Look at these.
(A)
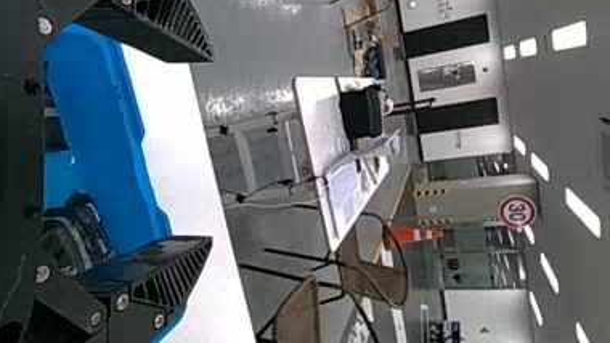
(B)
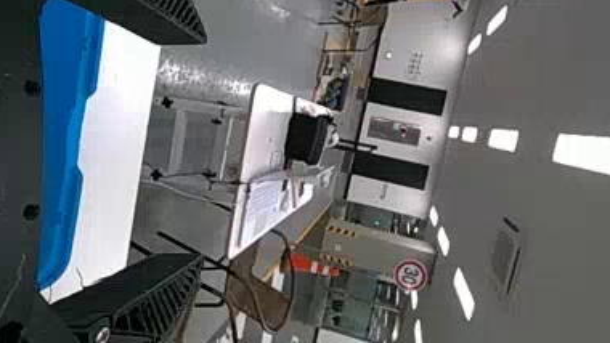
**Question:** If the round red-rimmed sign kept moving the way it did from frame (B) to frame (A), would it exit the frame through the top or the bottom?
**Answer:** the top

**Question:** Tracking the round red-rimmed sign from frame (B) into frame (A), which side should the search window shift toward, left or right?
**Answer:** right

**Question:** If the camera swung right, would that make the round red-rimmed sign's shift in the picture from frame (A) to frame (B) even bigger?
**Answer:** yes

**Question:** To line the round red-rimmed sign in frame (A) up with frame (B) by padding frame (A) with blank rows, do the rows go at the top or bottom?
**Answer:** top

